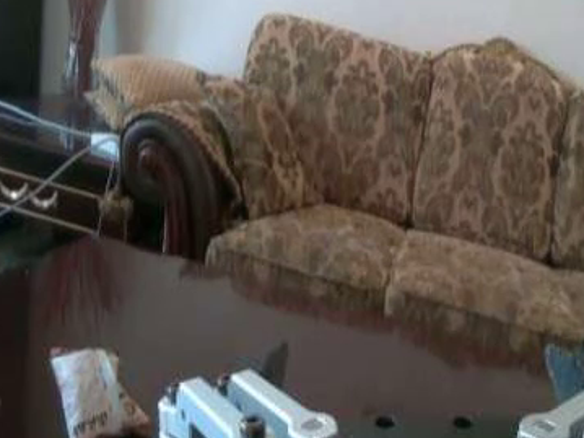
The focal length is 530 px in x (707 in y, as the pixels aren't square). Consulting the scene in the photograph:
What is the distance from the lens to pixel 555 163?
6.246ft

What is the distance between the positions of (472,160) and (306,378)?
1.345 metres

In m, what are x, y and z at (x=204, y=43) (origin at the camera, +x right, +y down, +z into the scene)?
(-0.402, -0.628, 2.585)

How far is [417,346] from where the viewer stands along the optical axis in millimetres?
1012

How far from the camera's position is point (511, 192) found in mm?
1929

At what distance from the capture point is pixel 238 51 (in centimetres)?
254.1

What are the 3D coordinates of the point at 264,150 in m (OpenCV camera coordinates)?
(-0.083, -0.172, 1.793)

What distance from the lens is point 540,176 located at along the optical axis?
190.9 centimetres

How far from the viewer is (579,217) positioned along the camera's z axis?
1.846 m

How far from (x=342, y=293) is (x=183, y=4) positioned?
1565 mm

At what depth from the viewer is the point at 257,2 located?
2484 millimetres

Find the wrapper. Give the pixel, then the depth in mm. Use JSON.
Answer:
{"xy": [95, 394], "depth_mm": 661}

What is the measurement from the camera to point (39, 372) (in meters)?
0.791

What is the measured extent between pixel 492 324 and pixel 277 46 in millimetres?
1238

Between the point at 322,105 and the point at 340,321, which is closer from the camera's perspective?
the point at 340,321

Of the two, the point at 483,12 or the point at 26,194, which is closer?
the point at 26,194

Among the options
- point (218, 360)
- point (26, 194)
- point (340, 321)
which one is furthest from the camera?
point (26, 194)

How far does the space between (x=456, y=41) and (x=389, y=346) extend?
1566mm
